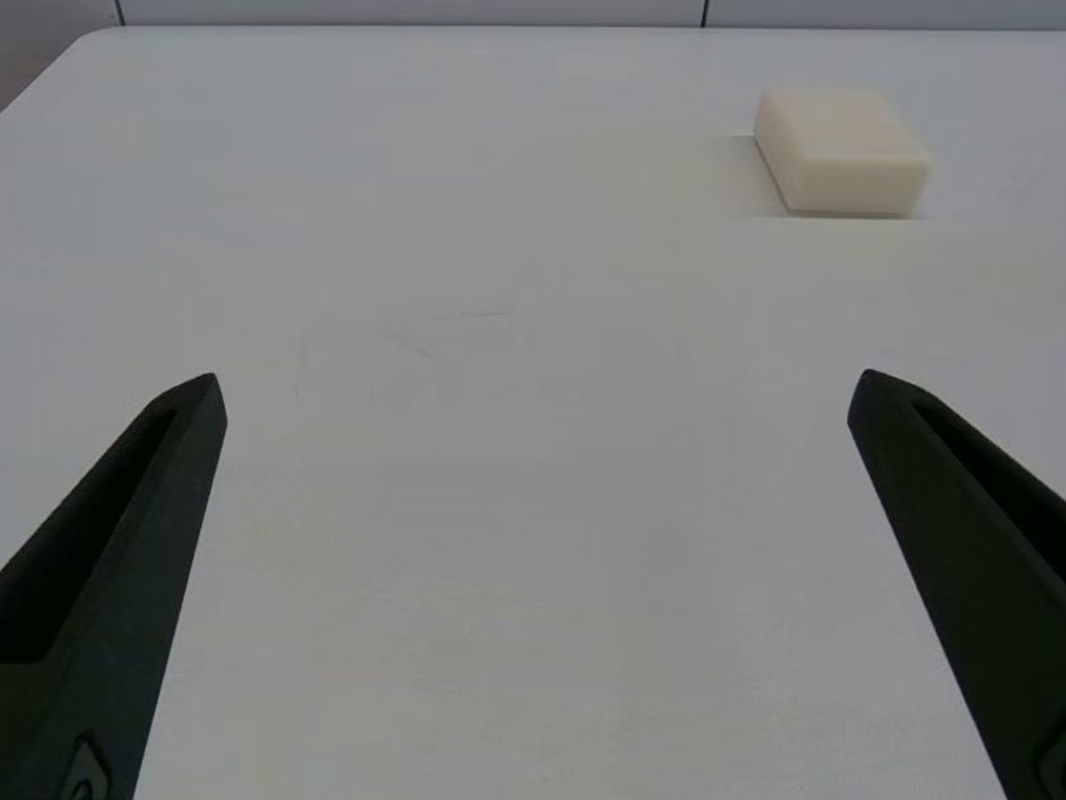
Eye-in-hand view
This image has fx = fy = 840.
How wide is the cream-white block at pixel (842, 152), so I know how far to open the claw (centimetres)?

Just about 7.6 cm.

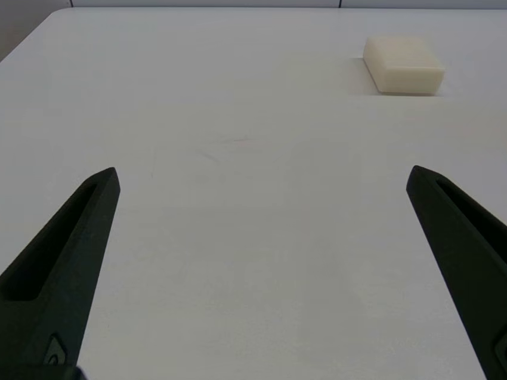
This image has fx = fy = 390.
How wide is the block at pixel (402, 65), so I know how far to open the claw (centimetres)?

Just about 7.7 cm.

